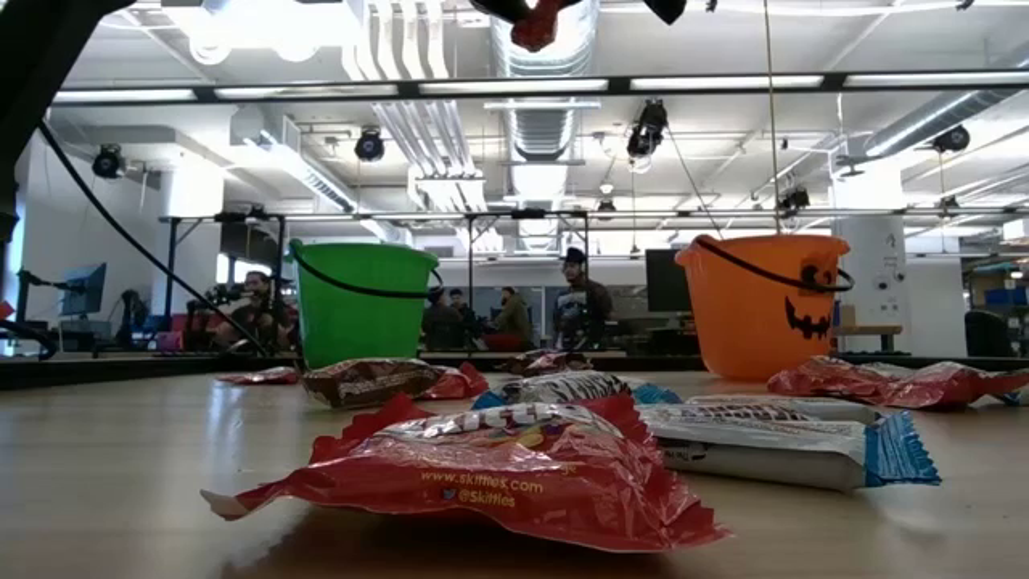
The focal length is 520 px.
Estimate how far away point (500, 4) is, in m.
0.50
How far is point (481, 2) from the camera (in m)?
0.50
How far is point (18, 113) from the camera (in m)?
0.40
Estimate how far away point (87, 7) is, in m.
0.42
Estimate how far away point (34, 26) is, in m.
0.40
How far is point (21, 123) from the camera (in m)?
0.41
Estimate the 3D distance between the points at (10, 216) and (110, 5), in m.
0.19
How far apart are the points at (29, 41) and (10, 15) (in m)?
0.02
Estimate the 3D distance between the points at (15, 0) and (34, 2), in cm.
1.2
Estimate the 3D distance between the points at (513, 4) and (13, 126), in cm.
41.9
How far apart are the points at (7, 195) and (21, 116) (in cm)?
6.2
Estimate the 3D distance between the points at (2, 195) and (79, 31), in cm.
14.5
